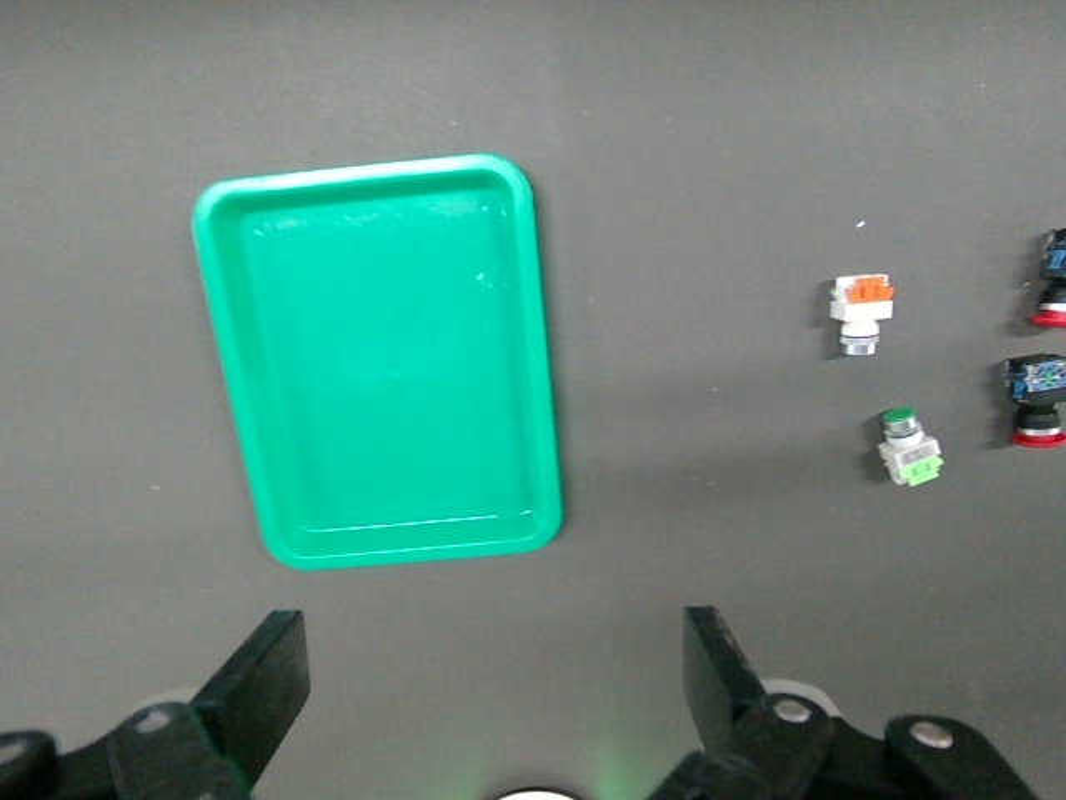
Judging by the image, how wide do you think the green tray is? Roughly is fine. Answer: 264 mm
